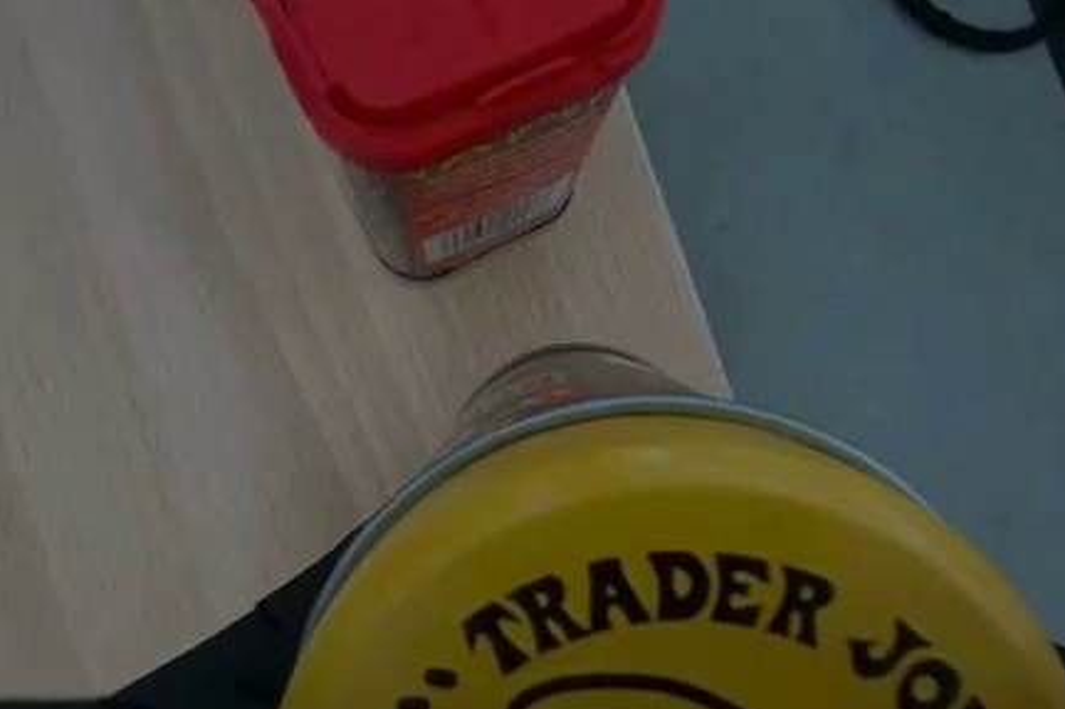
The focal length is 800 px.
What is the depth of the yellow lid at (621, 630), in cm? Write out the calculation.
Real size ≈ 4.6 cm
Edges: (311, 632), (1038, 629)
Size in pixels = sqrt((1038 - 311)^2 + (632 - 629)^2) = 727 px
Depth = focal length * real size / size in pixels = 800 * 4.6 / 727 = 5.1 cm
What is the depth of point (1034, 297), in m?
1.126
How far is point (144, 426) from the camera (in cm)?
17.1
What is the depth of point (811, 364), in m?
1.095
